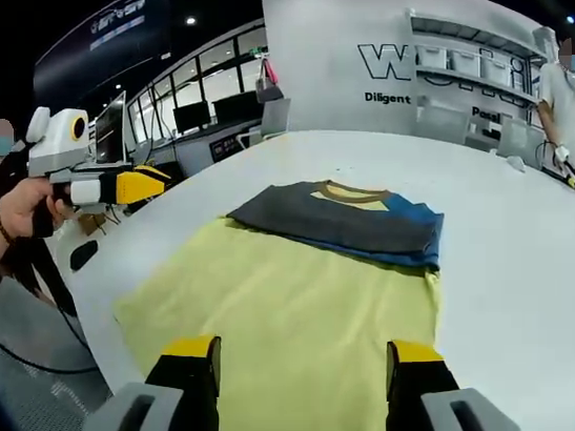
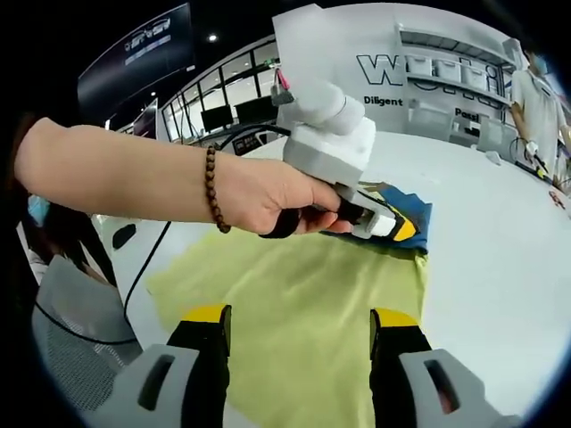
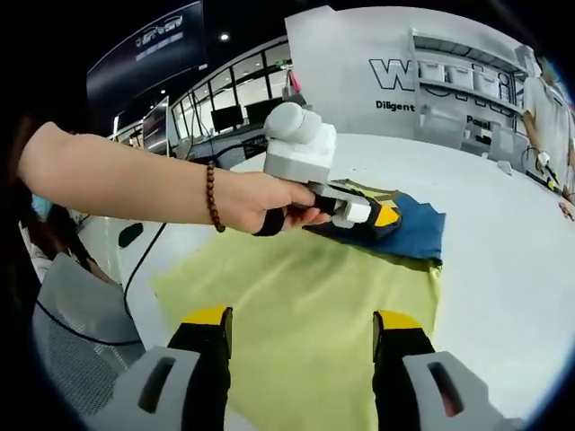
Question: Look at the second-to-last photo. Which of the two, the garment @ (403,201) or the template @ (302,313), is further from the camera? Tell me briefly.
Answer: The garment is deeper.

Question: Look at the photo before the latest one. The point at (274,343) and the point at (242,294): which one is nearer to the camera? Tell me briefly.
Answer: The point at (274,343) is nearer the lens.

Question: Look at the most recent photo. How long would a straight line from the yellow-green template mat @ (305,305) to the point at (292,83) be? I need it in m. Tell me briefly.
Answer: ~2.78m

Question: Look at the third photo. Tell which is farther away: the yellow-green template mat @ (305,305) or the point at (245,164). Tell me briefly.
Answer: That would be the point at (245,164).

